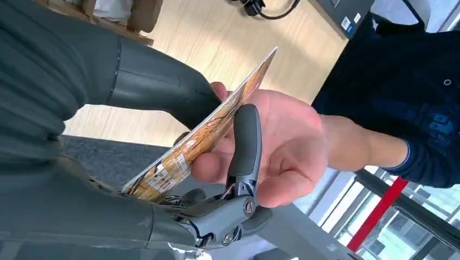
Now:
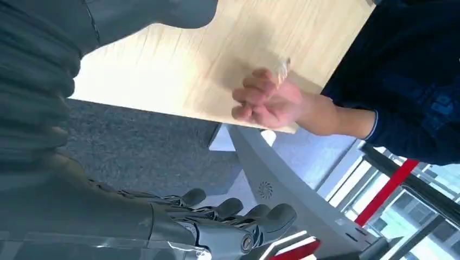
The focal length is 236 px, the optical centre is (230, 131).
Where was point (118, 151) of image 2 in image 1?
[106, 177]
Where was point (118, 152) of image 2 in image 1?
[106, 178]
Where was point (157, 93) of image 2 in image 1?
[136, 125]
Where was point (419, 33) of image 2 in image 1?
[392, 63]
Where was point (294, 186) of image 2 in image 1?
[285, 210]
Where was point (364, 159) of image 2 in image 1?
[356, 180]
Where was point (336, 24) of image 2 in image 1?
[311, 57]
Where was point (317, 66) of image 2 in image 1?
[296, 96]
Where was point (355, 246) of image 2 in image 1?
out of view
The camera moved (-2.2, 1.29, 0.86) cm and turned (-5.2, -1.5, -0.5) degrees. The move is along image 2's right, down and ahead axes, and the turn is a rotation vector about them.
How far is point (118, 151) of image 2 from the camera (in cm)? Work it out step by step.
Match in image 1: (106, 177)
Lens distortion: small
Corrected for the turn = (106, 177) rotated by (5.2, 1.5, 0.5) degrees = (115, 154)
Shift in x = 115 - 118 = -3 px, too small to triangulate
Depth by eye: about 120.5 cm
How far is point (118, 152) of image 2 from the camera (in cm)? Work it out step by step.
Match in image 1: (106, 178)
Lens distortion: small
Corrected for the turn = (106, 178) rotated by (5.2, 1.5, 0.5) degrees = (115, 155)
Shift in x = 115 - 118 = -3 px, too small to triangulate
Depth by eye: about 121.1 cm
